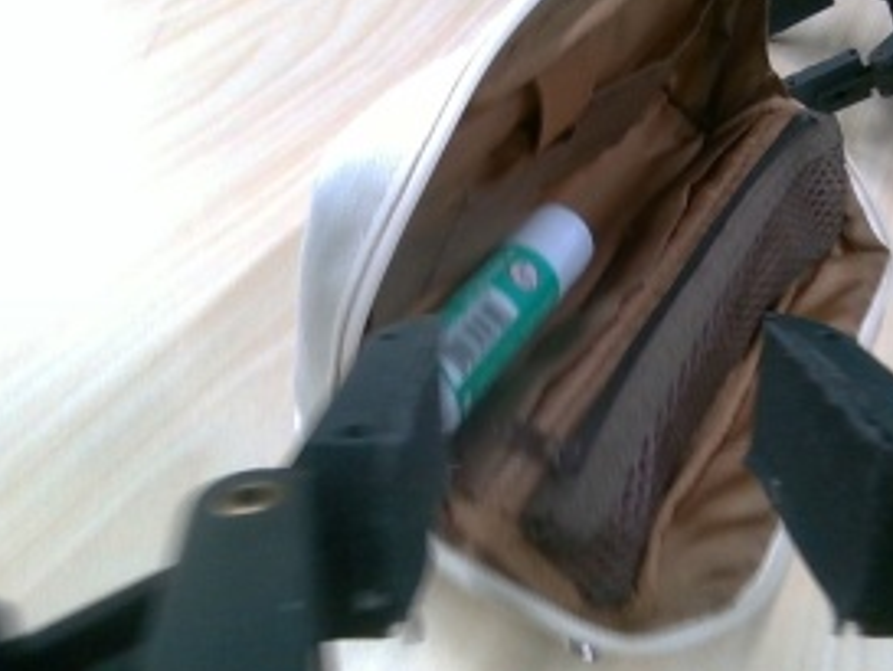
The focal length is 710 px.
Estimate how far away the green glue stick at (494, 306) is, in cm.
20.8
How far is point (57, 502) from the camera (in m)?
0.18
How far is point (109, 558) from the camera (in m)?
0.17
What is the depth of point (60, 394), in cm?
19.6
